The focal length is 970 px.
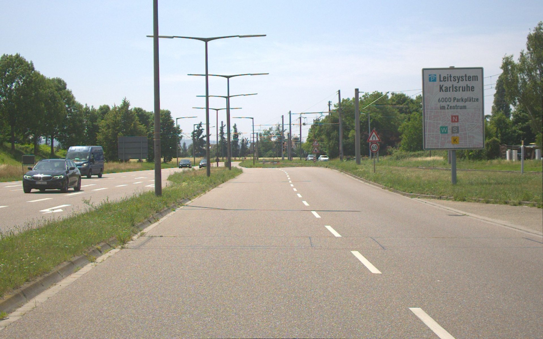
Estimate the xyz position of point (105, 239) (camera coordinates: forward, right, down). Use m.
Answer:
(15.66, -2.66, 1.18)

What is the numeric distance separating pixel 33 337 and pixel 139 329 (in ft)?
3.07

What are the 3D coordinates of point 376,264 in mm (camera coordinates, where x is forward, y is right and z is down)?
(14021, 1543, 1413)

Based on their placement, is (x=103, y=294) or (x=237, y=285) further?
(x=237, y=285)

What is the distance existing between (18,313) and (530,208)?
20.8 m

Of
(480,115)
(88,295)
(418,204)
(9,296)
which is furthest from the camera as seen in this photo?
(480,115)

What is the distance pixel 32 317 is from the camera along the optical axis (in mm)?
9245

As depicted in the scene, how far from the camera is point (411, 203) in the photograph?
3196cm

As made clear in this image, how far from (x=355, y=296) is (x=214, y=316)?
1997 millimetres

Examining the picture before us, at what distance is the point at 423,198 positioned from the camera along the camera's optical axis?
35668 millimetres

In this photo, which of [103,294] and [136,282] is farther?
[136,282]

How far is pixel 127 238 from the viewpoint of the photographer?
16.9 metres

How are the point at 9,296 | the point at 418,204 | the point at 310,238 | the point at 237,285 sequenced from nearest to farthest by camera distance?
1. the point at 9,296
2. the point at 237,285
3. the point at 310,238
4. the point at 418,204

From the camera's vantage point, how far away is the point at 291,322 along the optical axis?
898 cm

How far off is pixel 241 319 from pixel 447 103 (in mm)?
30042

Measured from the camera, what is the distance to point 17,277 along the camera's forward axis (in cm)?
1081

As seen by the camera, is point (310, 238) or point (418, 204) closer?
point (310, 238)

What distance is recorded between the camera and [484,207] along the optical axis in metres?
28.8

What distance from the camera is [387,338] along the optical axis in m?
8.34

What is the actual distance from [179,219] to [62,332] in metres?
15.2

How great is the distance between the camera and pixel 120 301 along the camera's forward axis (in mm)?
10302

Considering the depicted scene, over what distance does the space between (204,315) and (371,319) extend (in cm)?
161

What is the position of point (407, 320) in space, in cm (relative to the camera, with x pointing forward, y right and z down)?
(927, 132, 147)
